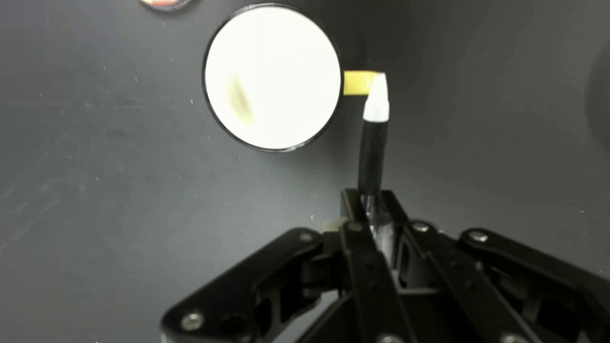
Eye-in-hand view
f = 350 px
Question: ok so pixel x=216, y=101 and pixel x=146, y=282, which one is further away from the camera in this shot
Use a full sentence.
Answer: Comparing pixel x=146, y=282 and pixel x=216, y=101, the more distant object is pixel x=146, y=282.

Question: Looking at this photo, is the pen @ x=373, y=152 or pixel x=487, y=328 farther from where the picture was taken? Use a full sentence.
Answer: Between the pen @ x=373, y=152 and pixel x=487, y=328, the object deeper in the scene is the pen @ x=373, y=152.

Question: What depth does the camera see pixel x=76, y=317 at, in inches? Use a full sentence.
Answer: Measured from the camera, pixel x=76, y=317 is 14.6 inches away.

